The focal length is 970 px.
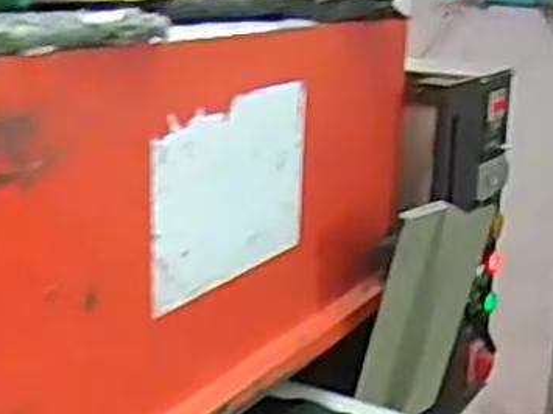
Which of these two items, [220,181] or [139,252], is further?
[220,181]

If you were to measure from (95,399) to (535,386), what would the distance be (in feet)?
5.181

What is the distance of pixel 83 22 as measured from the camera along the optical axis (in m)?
0.650

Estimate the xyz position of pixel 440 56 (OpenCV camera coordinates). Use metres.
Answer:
(0.340, -0.313, 1.998)

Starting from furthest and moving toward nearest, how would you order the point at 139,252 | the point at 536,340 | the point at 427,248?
1. the point at 536,340
2. the point at 427,248
3. the point at 139,252

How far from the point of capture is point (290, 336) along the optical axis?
0.997 m

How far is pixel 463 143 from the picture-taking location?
1190 mm

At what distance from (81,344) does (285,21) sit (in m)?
0.393

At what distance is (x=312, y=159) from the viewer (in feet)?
3.301

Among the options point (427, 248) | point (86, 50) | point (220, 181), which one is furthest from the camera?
point (427, 248)

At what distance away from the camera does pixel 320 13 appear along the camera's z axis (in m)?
0.975

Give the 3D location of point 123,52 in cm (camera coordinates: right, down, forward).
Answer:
(-10.7, -10.9, 69.2)

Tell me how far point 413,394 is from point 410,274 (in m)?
0.184

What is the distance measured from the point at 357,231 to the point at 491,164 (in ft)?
0.946

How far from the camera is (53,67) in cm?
63.9

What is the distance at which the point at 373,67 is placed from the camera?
1.061m

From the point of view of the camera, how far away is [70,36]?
0.643 metres

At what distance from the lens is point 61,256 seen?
678mm

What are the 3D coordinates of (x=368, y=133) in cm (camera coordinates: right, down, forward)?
(10.3, -8.3, 108.6)

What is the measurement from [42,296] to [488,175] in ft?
2.553

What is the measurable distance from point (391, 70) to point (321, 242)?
215 millimetres

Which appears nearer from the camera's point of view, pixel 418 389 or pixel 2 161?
pixel 2 161

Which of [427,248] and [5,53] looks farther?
[427,248]
